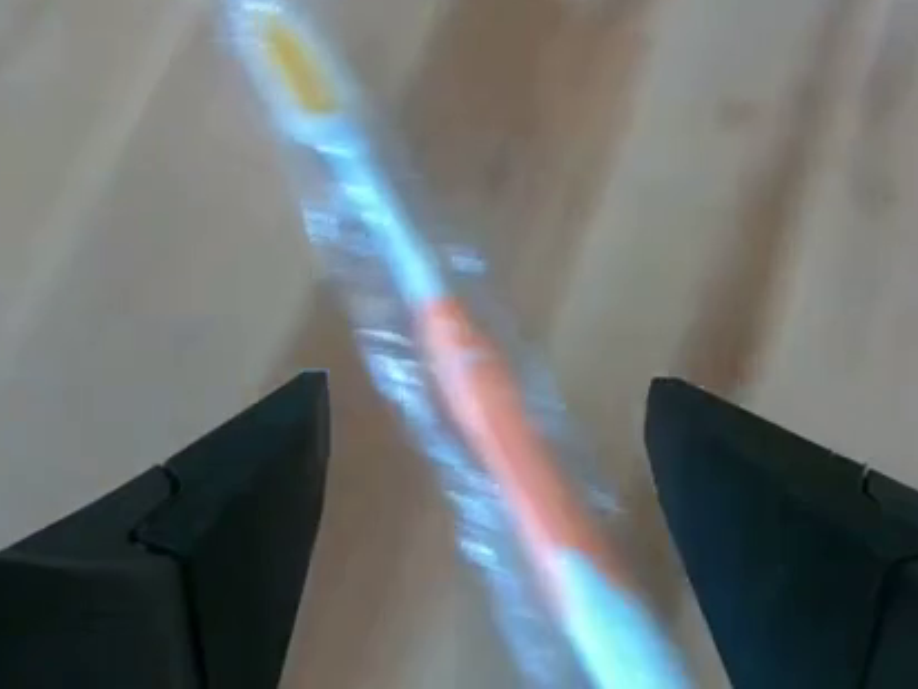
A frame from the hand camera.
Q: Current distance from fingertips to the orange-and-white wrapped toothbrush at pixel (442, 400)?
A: 2.5 cm.
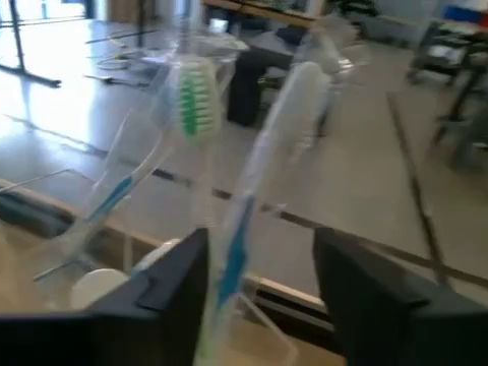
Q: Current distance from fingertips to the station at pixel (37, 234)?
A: 23.5 cm.
